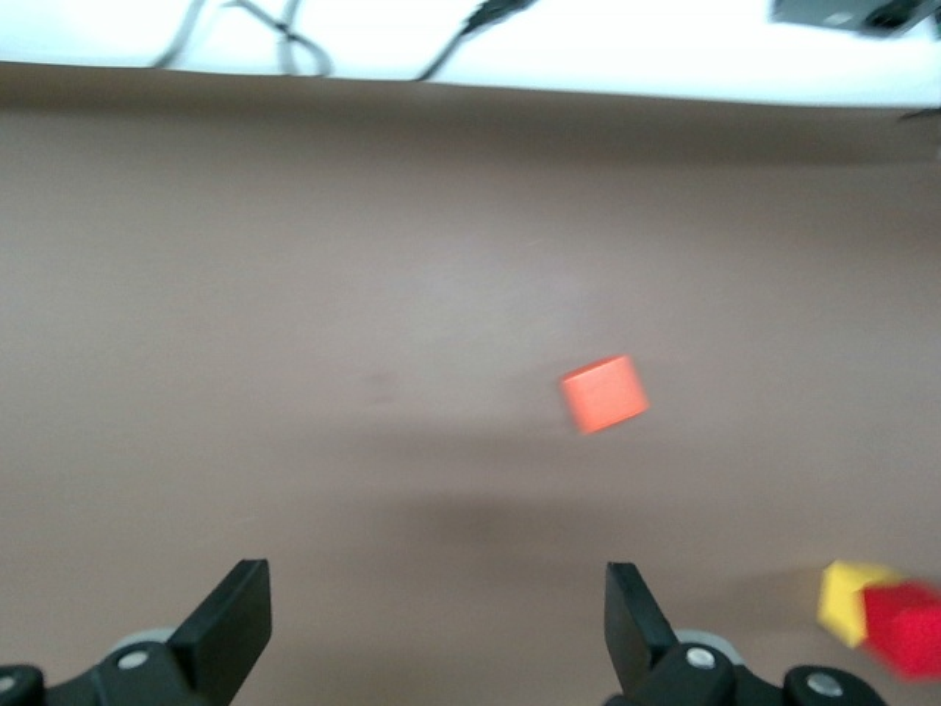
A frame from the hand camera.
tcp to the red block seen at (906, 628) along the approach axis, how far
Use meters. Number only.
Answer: 0.247
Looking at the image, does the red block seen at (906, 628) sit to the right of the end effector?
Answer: Yes.
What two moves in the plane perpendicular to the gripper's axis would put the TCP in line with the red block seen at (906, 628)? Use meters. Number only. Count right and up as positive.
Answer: [0.333, -0.162]
